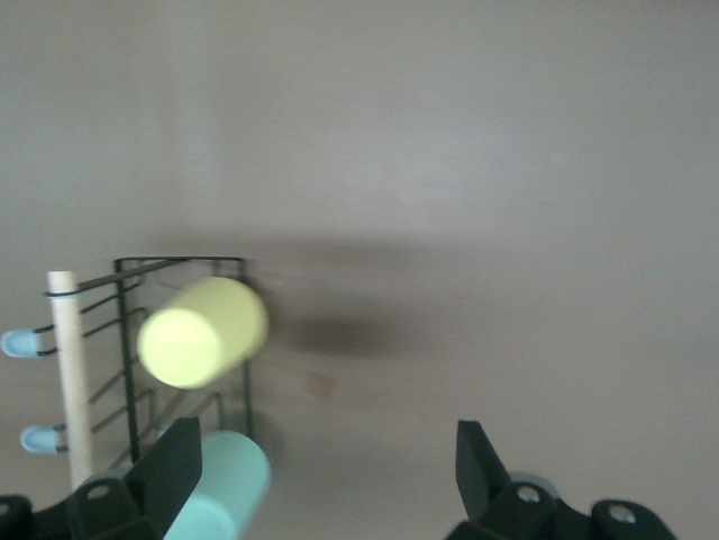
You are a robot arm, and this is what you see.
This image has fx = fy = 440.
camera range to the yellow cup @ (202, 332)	304 mm
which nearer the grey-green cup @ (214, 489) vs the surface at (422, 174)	the grey-green cup @ (214, 489)
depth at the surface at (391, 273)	443 mm
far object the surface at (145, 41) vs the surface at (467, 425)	the surface at (145, 41)
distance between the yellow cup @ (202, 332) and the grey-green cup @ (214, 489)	129 mm
